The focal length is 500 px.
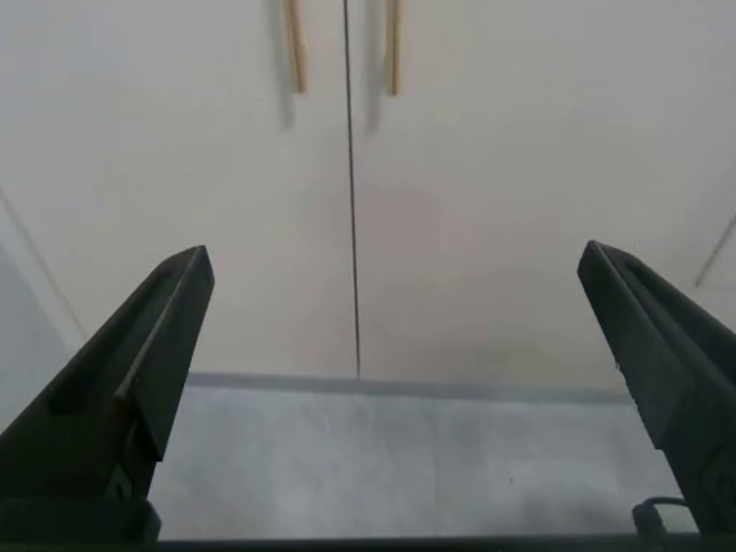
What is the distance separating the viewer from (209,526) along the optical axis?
731 mm

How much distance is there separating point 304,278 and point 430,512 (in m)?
0.409

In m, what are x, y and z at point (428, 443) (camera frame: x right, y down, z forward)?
(0.101, 0.284, 0.836)

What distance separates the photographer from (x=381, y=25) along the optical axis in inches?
16.84

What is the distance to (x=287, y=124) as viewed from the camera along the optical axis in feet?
1.635

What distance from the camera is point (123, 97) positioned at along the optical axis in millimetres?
485

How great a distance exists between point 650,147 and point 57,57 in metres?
0.580

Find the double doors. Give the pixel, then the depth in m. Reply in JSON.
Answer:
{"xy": [351, 183], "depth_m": 0.543}

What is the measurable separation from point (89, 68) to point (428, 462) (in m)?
0.711

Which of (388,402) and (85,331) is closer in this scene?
(85,331)

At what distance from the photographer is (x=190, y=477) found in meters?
0.794

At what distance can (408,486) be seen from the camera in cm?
77.9

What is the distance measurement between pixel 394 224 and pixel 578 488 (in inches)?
20.75

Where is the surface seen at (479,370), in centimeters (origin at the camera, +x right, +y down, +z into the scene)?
(17.0, 14.5, 76.3)

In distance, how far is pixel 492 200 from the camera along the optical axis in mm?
546

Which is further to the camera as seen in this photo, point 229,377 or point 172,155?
point 229,377

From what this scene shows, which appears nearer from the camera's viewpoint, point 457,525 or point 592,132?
point 592,132

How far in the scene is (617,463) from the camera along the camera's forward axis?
797 mm

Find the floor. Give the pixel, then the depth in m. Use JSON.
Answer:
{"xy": [379, 445], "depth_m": 0.838}

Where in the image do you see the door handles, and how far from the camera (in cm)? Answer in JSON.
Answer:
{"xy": [293, 43], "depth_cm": 42.6}
